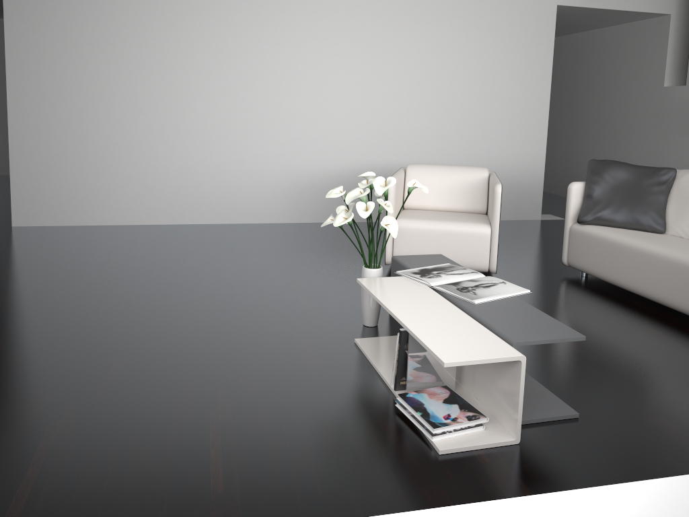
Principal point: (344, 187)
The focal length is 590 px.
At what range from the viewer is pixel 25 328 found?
114 inches

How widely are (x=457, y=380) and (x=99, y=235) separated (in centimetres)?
359

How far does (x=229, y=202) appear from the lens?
18.5 feet

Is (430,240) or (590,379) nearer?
(590,379)

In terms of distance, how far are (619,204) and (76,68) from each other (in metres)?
4.51

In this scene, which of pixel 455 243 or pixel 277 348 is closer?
pixel 277 348

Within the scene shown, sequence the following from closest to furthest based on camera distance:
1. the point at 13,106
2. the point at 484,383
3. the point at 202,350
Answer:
the point at 484,383
the point at 202,350
the point at 13,106

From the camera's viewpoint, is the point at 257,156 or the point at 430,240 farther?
the point at 257,156

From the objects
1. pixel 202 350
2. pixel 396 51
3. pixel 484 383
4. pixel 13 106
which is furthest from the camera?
pixel 396 51

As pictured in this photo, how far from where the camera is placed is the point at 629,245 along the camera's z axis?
3609 millimetres

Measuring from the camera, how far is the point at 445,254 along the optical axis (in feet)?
13.1

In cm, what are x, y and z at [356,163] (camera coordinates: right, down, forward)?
(12, -24, 587)

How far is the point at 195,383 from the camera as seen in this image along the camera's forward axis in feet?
7.79

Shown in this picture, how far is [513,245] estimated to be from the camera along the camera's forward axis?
5112mm

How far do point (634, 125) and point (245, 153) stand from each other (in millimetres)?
4611

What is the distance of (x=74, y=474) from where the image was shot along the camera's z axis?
177cm

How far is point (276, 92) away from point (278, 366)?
3494 mm

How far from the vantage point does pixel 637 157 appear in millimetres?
6971

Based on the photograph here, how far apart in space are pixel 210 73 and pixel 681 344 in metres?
4.25

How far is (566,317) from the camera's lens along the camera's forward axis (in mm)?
3305

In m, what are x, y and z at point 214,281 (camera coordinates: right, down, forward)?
(-0.83, 0.60, 3.78)

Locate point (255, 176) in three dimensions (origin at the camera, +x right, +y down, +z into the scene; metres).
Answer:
(-0.85, -0.10, 5.66)

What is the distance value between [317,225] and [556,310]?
2.77m
